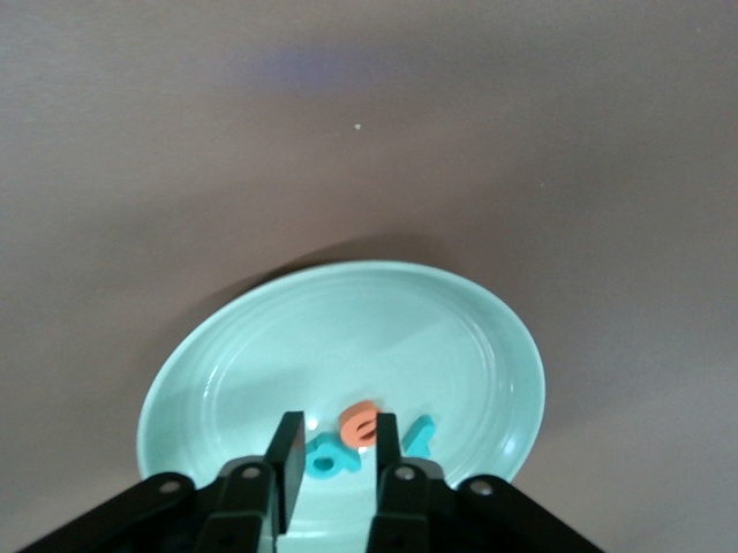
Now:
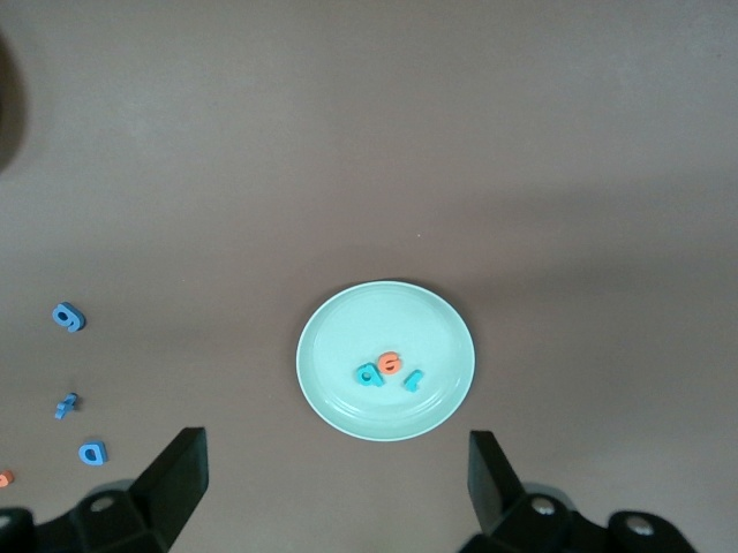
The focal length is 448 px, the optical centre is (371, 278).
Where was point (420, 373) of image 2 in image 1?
[431, 424]
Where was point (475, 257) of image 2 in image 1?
[506, 151]
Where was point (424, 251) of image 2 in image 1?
[383, 167]
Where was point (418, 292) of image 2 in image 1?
[391, 271]
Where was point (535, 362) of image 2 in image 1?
[644, 335]
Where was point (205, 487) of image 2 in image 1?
on the gripper
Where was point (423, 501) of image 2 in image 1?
out of view
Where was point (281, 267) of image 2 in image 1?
[35, 298]
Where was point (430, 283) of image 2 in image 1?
[413, 240]
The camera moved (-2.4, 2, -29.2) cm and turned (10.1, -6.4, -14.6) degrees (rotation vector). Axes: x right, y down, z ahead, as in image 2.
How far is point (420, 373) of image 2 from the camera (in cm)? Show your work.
In image 1: (431, 424)
Lens distortion: small
Without the rotation = (431, 424) rotated by (-10.1, 6.4, 14.6) degrees = (436, 539)
Shift in y = 539 - 373 = 166 px
Pixels from centre = 539 - 278 = 261 px
Depth = (focal length * move down - pixels from centre * move ahead) / shift = (448 * 2 - 261 * (-29.2)) / 166 = (896 - (-7621.2)) / 166 = 8517.2 / 166 = 51.3 cm
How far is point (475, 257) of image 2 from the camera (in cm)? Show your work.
In image 1: (506, 151)
Lens distortion: small
Without the rotation = (506, 151) rotated by (-10.1, 6.4, 14.6) degrees = (576, 273)
Shift in x = 576 - 475 = 101 px
Pixels from centre = 576 - 371 = 205 px
Depth = (focal length * move right - pixels from centre * move ahead) / shift = (448 * (-2.4) - 205 * (-29.2)) / 101 = (-1075.2 - (-5986)) / 101 = 4910.8 / 101 = 48.6 cm
